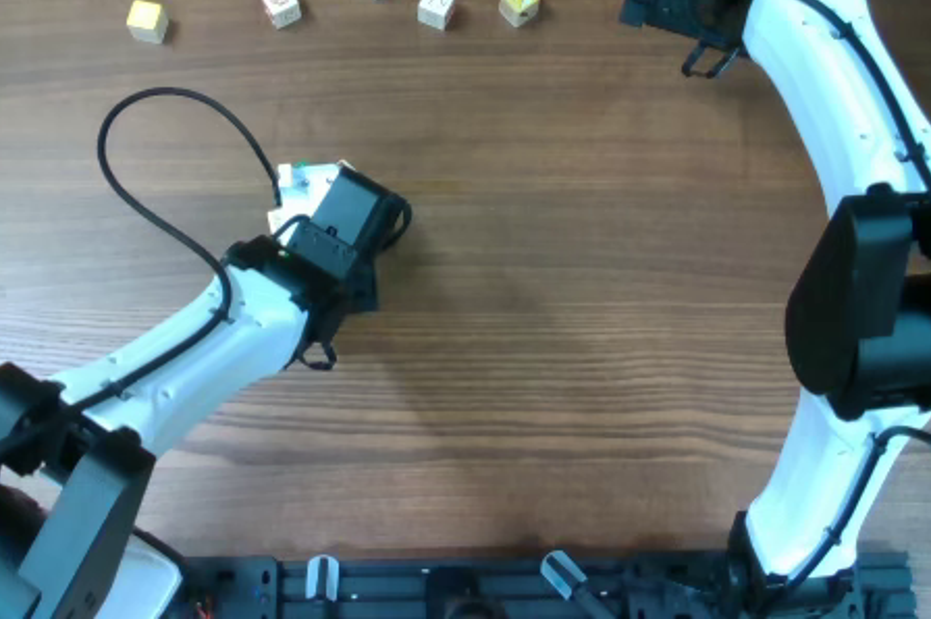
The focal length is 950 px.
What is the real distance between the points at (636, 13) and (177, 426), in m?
0.54
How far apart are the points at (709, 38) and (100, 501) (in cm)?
60.5
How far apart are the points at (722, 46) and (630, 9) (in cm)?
8.4
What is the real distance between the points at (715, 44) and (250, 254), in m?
0.43
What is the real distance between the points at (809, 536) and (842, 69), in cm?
30.7
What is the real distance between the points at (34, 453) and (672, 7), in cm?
59.7
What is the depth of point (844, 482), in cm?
58.4
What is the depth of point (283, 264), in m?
0.63
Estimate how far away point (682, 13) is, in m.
0.79
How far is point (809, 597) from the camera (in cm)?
67.4
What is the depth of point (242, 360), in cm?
55.7
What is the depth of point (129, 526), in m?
0.46
